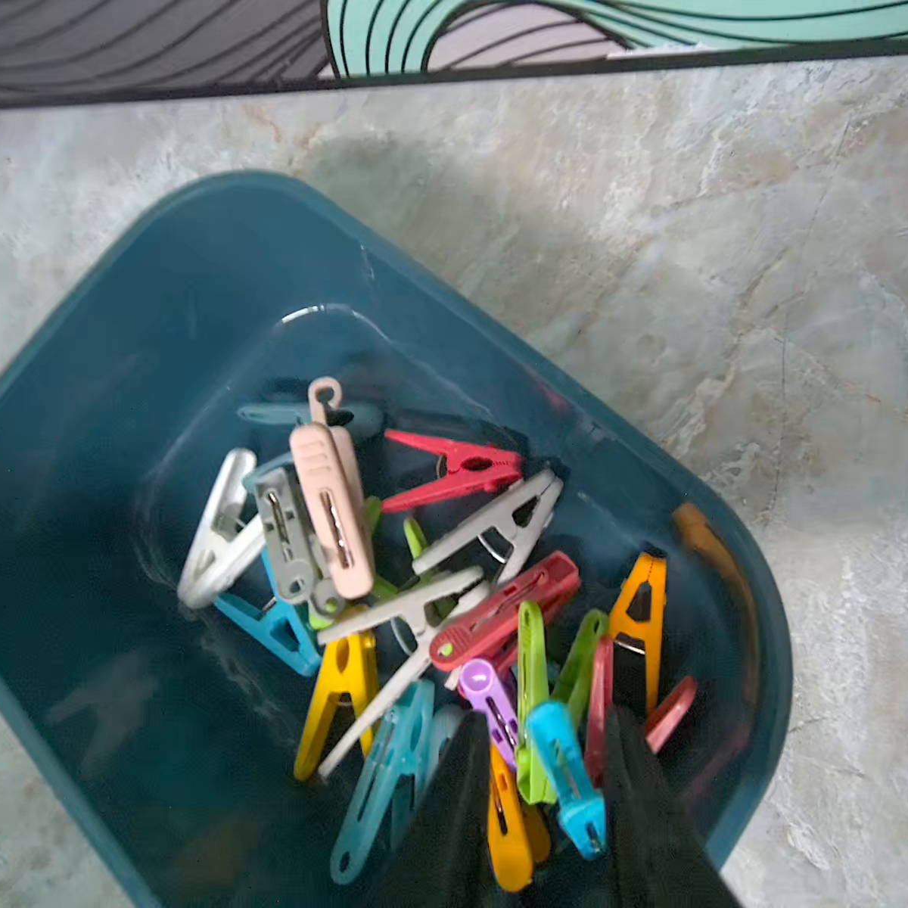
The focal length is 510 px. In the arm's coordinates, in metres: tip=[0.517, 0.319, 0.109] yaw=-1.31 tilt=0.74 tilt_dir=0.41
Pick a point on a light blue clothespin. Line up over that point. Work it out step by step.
Light blue clothespin: pixel (564, 767)
Where the gripper would land: (564, 680)
Error right in the image: about 0.001 m
Error up in the image: about -0.018 m
Image right, in the arm's axes = (cos(yaw), sin(yaw)) = (cos(-1.31), sin(-1.31)) = (0.258, -0.966)
Image up, in the arm's axes = (-sin(yaw), cos(yaw)) = (0.966, 0.258)
Move = error right * image right + error up * image up = 0.001 * (0.258, -0.966) + (-0.018) * (0.966, 0.258) = (-0.017, -0.006) m
New position = tip + move = (0.517, 0.319) + (-0.017, -0.006) = (0.500, 0.313) m
Length of the move = sqrt((-0.017)^2 + (-0.006)^2) = 0.018 m
Lined up before the move (within 0.02 m)? 0.018 < 0.02, so yes
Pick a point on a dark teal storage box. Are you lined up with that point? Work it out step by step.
Dark teal storage box: pixel (110, 472)
Where the gripper would land: (564, 680)
Error right in the image: about -0.185 m
Error up in the image: about 0.069 m
Image right, in the arm's axes = (cos(yaw), sin(yaw)) = (cos(-1.31), sin(-1.31)) = (0.258, -0.966)
Image up, in the arm's axes = (-sin(yaw), cos(yaw)) = (0.966, 0.258)
Move = error right * image right + error up * image up = -0.185 * (0.258, -0.966) + 0.069 * (0.966, 0.258) = (0.019, 0.197) m
New position = tip + move = (0.517, 0.319) + (0.019, 0.197) = (0.536, 0.516) m
Length of the move = sqrt(0.019^2 + 0.197^2) = 0.198 m
Lined up (within 0.02 m)? 0.198 >= 0.02, so no
